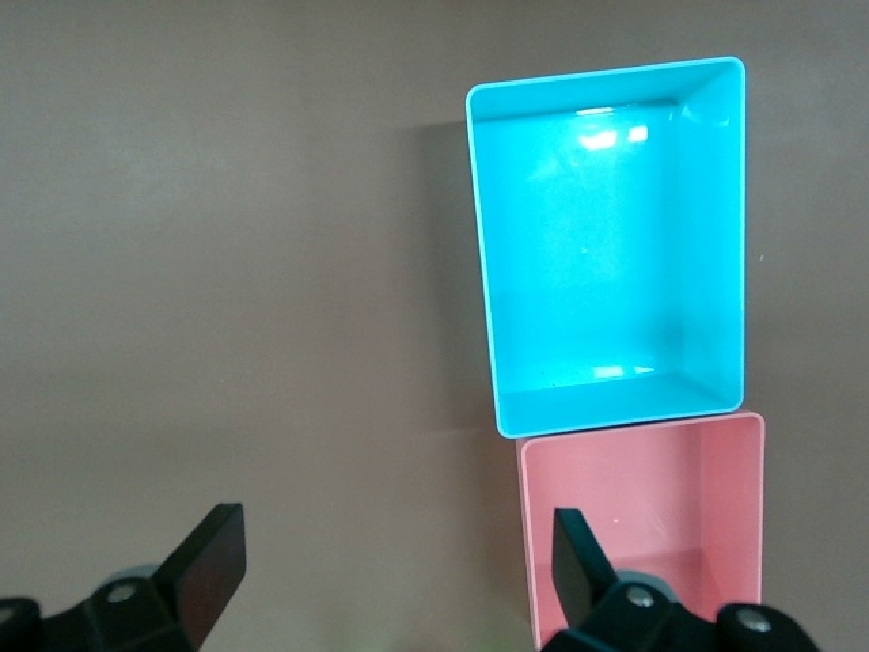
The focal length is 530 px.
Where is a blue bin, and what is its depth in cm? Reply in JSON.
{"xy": [611, 170], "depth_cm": 55.3}
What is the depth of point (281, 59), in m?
0.525
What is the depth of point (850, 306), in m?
0.588
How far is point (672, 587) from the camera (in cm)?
64.8
